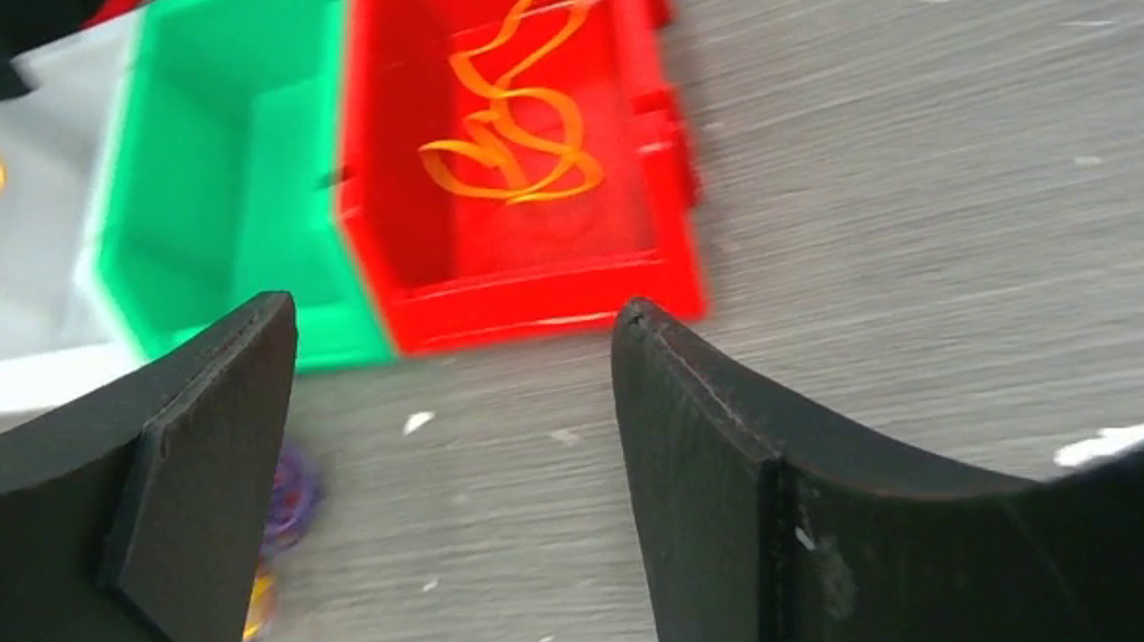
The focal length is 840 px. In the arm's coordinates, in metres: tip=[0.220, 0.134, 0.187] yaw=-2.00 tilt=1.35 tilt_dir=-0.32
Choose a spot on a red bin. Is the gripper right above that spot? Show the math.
Red bin: at (568, 276)
Going straight down, the gripper lands at: (684, 465)
Offset right in the image ≈ -0.023 m
Offset up in the image ≈ 0.059 m
Image right, in the arm's axes = (cos(yaw), sin(yaw)) = (cos(-2.00), sin(-2.00)) = (-0.416, -0.909)
Image up, in the arm's axes = (-sin(yaw), cos(yaw)) = (0.909, -0.416)
Move = offset right * image right + offset up * image up = -0.023 * (-0.416, -0.909) + 0.059 * (0.909, -0.416) = (0.063, -0.004) m
Goal = tip + move = (0.220, 0.134) + (0.063, -0.004) = (0.283, 0.130) m
Length of the move = sqrt(0.063^2 + (-0.004)^2) = 0.063 m
Lined up (within 0.02 m)? 0.063 >= 0.02, so no
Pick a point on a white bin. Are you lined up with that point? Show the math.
White bin: at (16, 330)
Going straight down, the gripper lands at: (684, 465)
Offset right in the image ≈ -0.332 m
Offset up in the image ≈ 0.088 m
Image right, in the arm's axes = (cos(yaw), sin(yaw)) = (cos(-2.00), sin(-2.00)) = (-0.416, -0.909)
Image up, in the arm's axes = (-sin(yaw), cos(yaw)) = (0.909, -0.416)
Move = offset right * image right + offset up * image up = -0.332 * (-0.416, -0.909) + 0.088 * (0.909, -0.416) = (0.218, 0.265) m
Goal = tip + move = (0.220, 0.134) + (0.218, 0.265) = (0.438, 0.399) m
Length of the move = sqrt(0.218^2 + 0.265^2) = 0.343 m
Lined up (within 0.02 m)? 0.343 >= 0.02, so no
